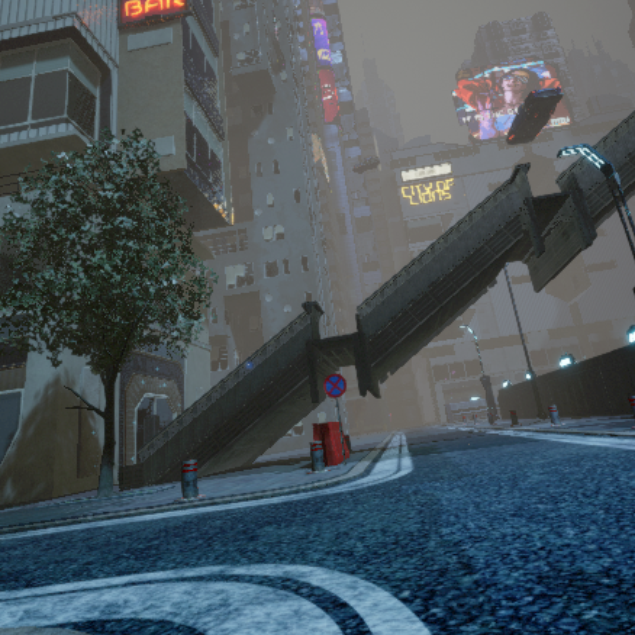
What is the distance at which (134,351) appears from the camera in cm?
1958

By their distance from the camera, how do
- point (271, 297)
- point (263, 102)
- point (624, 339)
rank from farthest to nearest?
point (624, 339), point (263, 102), point (271, 297)

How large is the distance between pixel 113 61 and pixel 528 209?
63.6 ft

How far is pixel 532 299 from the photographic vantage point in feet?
247

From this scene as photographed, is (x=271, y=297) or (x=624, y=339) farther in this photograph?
(x=624, y=339)

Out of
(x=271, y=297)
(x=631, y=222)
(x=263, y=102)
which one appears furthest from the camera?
(x=263, y=102)

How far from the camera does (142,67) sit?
21078 millimetres

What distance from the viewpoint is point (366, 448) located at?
16216 millimetres

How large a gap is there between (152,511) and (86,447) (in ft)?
33.8

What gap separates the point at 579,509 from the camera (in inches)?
122

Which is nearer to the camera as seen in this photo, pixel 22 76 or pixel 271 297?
pixel 22 76

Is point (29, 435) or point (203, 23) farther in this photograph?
point (203, 23)

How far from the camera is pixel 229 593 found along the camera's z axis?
255cm

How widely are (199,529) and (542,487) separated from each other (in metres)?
3.23

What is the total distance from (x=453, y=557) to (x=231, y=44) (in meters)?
44.4

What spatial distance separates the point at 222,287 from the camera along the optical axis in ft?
122

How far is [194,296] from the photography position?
419 inches

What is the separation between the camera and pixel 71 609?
278 centimetres

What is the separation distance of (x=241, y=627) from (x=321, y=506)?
305cm

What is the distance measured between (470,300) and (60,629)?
53.2 ft

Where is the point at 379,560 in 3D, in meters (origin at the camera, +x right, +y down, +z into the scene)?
(0.36, 1.34, 2.70)

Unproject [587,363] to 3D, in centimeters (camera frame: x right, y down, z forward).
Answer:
(1000, 163, 1656)

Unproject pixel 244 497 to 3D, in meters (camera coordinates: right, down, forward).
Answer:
(-0.99, 2.50, 6.85)
